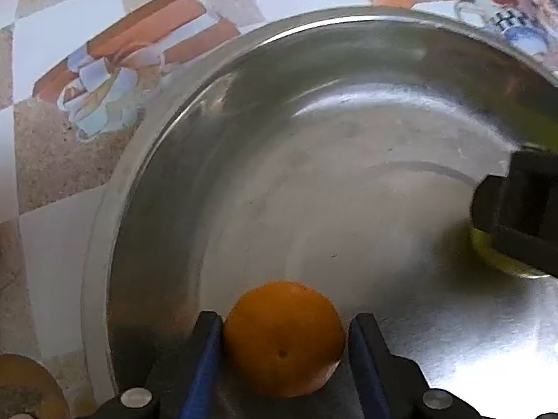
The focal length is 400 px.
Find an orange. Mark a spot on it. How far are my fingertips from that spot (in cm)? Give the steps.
Where the fingertips would meet: at (281, 321), depth ≈ 13.1 cm
Orange: at (283, 338), depth ≈ 10.6 cm
Ahead = object depth - fingertip depth = 10.6 - 13.1 = -2.5 cm
Right of the fingertips ≈ 0.1 cm
Down from the fingertips ≈ -0.2 cm
Straight-line distance = √(ahead² + right² + down²) = √((-2.5)² + 0.1² + (-0.2)²) = 2.5 cm
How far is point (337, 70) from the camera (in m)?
0.160
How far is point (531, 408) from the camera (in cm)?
12.8
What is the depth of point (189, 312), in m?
0.131
